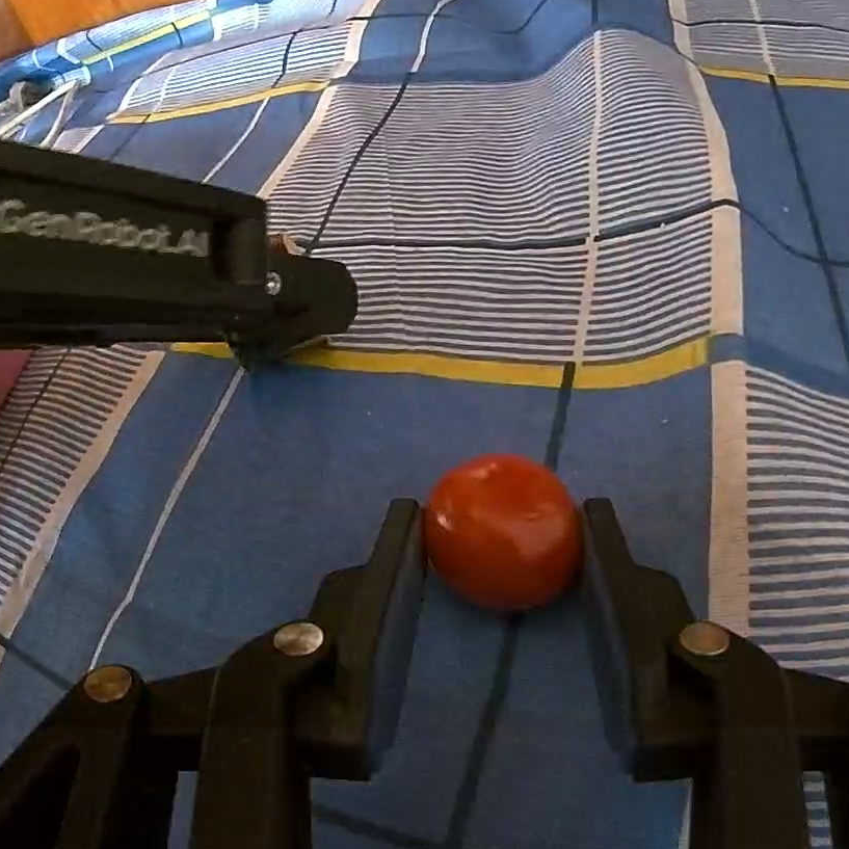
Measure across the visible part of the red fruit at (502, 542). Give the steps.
True span ≈ 2.9 cm
Edges: (502, 454), (502, 610)
Span in pixels = 610 - 454 = 156 px
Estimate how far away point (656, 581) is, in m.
0.093
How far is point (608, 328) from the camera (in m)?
0.157
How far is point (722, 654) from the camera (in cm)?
7.3
